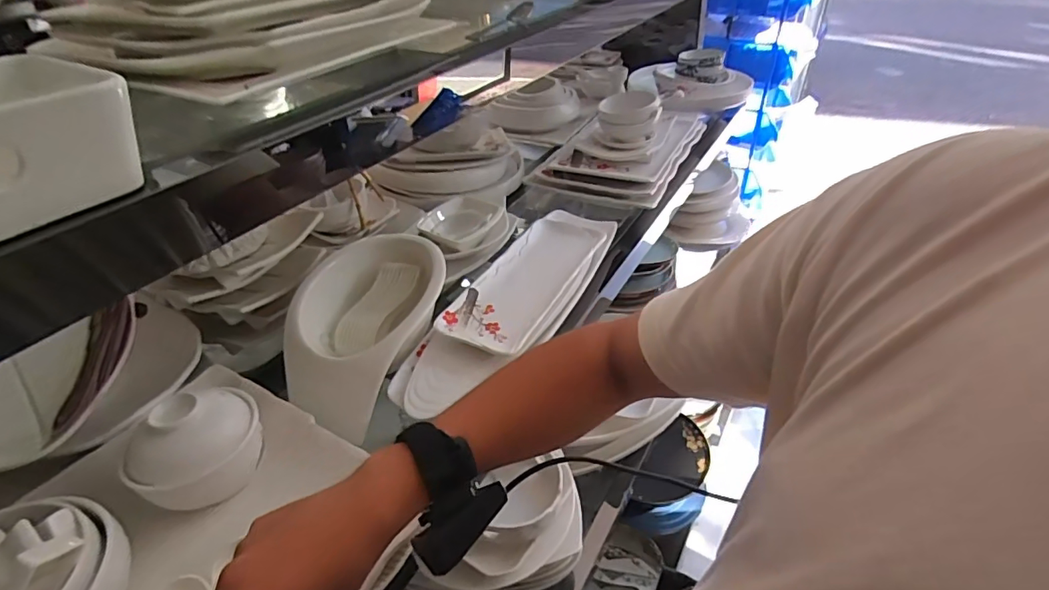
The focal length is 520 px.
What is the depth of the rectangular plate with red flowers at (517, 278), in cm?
73.5
